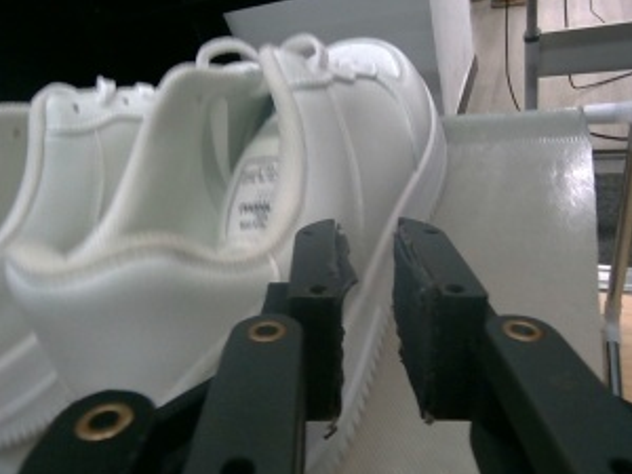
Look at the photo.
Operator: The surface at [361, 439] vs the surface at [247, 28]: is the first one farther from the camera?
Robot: no
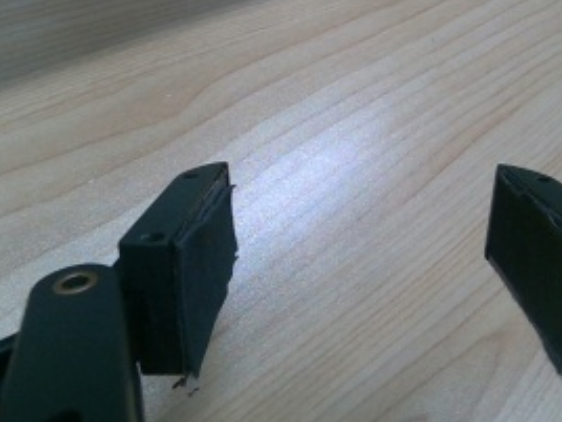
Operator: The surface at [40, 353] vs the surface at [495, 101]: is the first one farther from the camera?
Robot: no
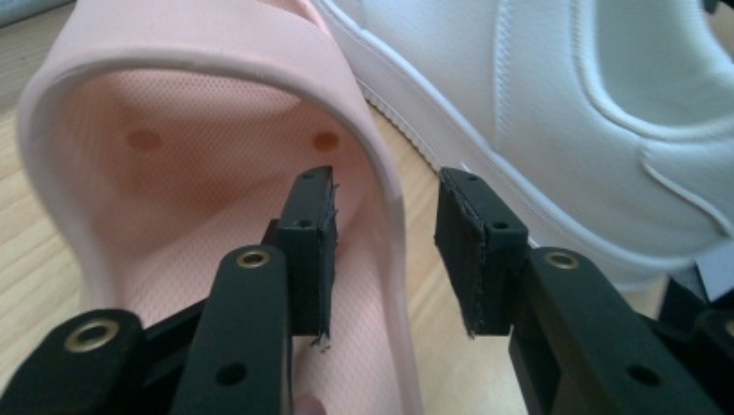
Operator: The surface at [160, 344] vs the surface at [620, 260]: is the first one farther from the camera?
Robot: no
